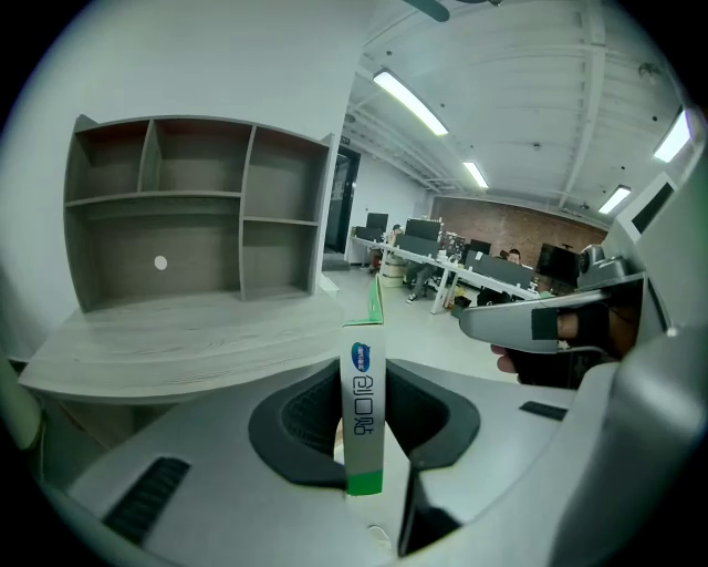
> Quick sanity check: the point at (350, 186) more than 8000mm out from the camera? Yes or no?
no
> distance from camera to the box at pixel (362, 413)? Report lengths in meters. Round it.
approx. 0.08m
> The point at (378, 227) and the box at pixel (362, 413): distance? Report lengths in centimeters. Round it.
approx. 330cm
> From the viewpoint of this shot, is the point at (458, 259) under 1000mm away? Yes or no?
no
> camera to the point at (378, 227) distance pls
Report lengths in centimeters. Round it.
approx. 316cm
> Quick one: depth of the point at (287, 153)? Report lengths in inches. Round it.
approx. 19in
